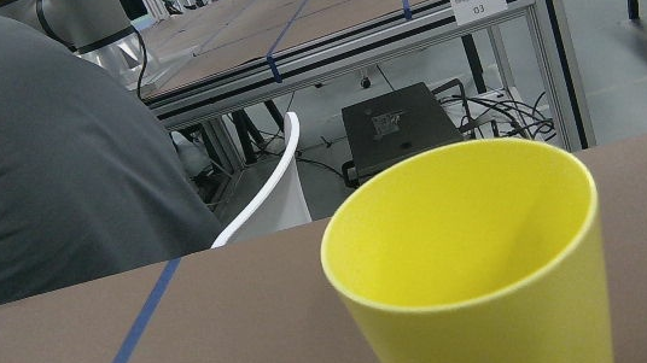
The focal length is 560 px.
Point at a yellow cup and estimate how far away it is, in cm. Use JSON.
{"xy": [478, 263], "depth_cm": 19.6}
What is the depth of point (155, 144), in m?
0.78
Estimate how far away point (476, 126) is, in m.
1.63
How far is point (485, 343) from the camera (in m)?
0.14
